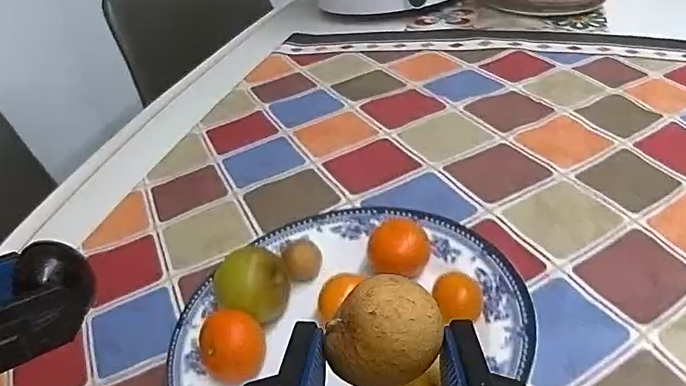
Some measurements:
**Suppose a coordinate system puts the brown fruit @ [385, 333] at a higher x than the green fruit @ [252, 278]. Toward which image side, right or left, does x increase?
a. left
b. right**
b

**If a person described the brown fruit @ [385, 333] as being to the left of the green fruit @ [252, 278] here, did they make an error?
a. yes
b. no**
a

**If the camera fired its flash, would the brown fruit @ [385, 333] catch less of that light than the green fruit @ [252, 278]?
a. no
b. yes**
a

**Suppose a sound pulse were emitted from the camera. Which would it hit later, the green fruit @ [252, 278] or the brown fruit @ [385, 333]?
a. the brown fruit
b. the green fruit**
b

